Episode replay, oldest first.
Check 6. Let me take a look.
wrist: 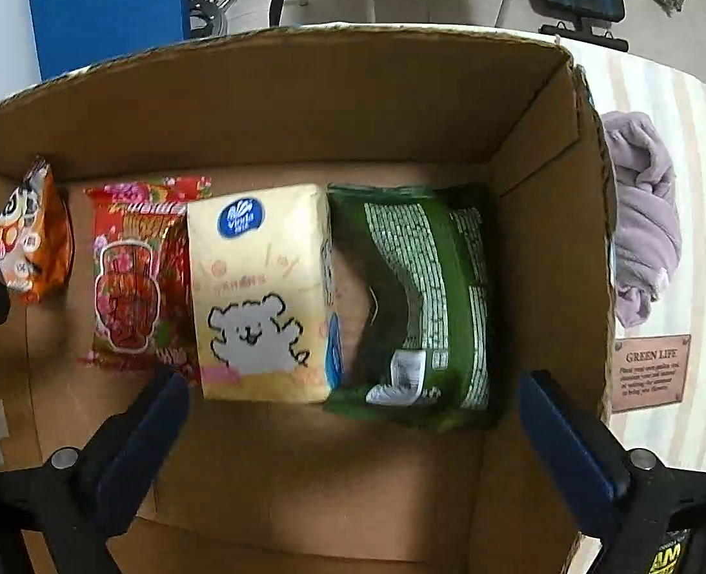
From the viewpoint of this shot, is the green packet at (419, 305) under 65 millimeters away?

No.

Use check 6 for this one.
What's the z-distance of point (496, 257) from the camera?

About 172 millimeters.

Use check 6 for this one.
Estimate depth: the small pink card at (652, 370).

About 192 millimeters.

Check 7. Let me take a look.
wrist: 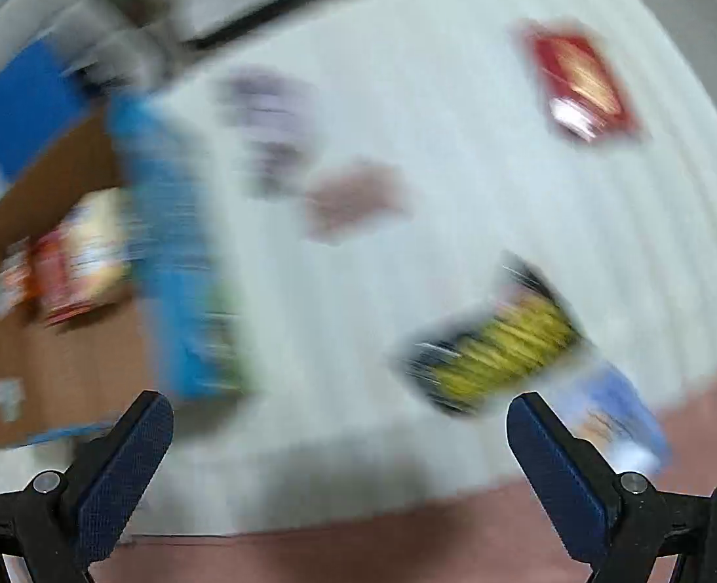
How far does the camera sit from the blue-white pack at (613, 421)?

About 227 millimeters.

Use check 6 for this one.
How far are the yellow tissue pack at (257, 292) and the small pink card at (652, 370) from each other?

About 233 millimeters.

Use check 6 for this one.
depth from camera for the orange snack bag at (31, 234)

About 165 millimeters.

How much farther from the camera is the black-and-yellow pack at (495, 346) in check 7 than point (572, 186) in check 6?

144 millimeters.

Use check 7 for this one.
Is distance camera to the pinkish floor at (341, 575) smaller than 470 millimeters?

Yes.

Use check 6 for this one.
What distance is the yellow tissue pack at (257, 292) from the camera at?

About 152 millimeters.

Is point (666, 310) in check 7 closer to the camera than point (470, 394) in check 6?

No.

